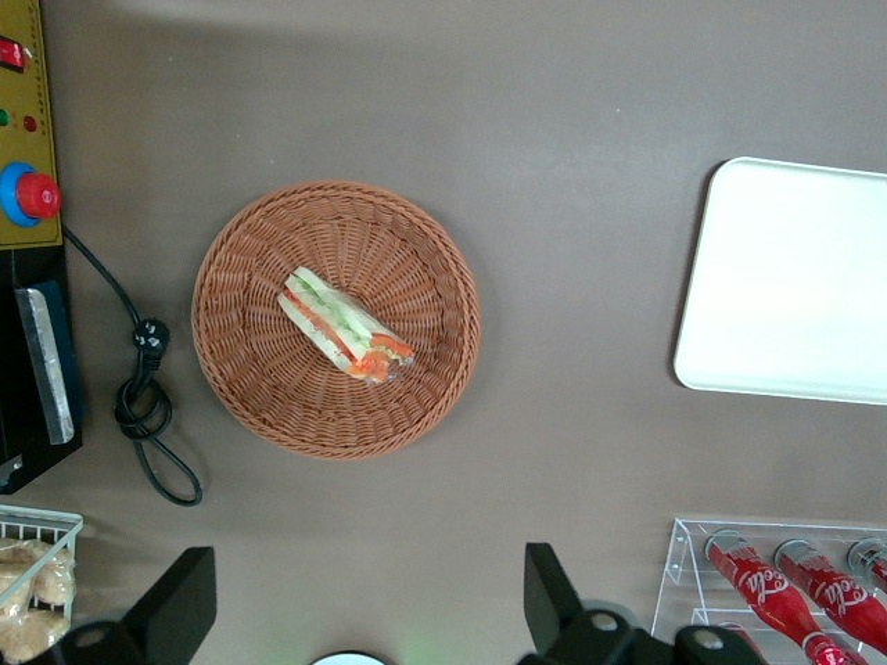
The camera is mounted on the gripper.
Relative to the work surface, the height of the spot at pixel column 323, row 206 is 1.4 inches.
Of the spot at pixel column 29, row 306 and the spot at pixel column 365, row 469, the spot at pixel column 365, row 469 is lower.
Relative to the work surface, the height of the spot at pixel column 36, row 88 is 1.5 inches.
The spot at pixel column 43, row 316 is 3.2 inches above the work surface.
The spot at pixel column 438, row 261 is 1.4 inches above the work surface.
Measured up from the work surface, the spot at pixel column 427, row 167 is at 0.0 inches.
